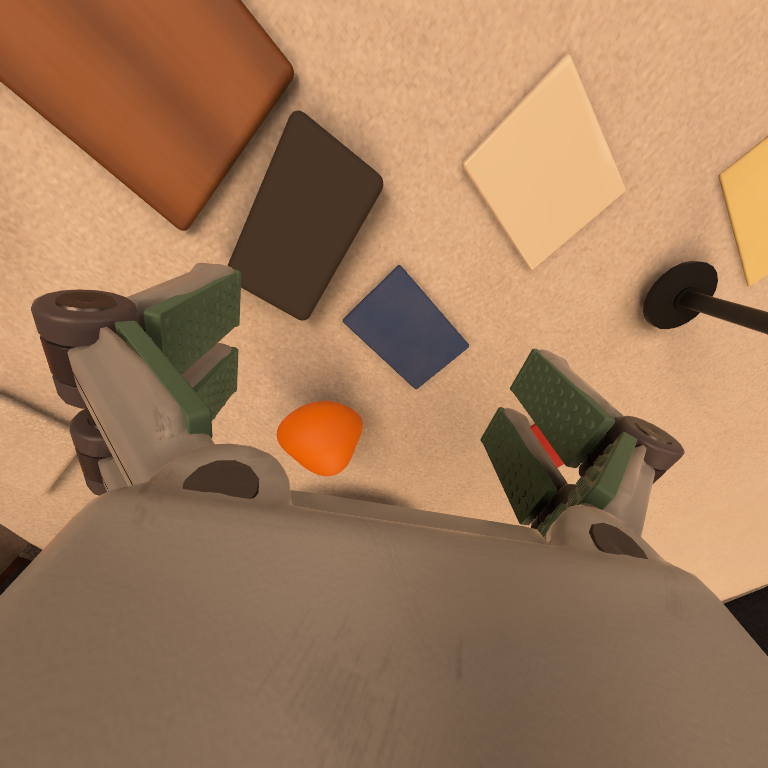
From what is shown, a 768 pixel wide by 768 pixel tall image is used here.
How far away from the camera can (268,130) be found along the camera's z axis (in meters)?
0.24

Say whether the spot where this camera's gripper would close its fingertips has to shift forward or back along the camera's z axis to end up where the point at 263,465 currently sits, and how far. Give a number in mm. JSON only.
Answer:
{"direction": "back", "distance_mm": 88}

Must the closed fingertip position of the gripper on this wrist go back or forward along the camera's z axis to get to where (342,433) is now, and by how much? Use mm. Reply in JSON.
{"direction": "forward", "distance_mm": 171}

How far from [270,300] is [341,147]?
0.432 feet

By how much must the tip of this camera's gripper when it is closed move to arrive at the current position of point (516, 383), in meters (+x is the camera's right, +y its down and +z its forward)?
(0.057, 0.006, 0.002)

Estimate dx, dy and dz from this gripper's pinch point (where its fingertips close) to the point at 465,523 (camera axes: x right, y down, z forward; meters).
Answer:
(0.014, 0.027, -0.082)

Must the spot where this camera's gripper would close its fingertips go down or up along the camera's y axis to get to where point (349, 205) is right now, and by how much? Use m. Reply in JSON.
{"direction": "up", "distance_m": 0.135}

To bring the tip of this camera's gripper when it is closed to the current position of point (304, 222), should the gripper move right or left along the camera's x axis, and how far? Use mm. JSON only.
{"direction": "left", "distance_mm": 62}

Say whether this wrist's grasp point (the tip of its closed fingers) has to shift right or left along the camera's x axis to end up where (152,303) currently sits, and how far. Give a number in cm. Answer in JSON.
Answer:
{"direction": "left", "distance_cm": 5.4}

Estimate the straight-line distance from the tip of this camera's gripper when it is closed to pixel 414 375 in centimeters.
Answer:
23.1

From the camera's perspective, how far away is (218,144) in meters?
0.23

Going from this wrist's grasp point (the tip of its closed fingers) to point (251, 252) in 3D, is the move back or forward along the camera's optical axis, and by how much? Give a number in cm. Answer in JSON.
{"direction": "forward", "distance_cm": 12.9}

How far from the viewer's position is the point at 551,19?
8.78 inches

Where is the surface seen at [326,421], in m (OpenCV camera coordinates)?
(-0.055, 0.036, 0.298)

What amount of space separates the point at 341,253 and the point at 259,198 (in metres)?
0.07

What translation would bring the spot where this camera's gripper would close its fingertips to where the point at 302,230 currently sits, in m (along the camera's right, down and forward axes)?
(-0.065, -0.118, 0.124)

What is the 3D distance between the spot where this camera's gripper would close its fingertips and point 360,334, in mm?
203

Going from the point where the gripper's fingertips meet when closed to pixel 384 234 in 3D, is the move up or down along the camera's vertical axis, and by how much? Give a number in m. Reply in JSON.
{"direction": "up", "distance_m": 0.130}

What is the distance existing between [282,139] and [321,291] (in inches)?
4.33

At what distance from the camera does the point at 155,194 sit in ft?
0.80
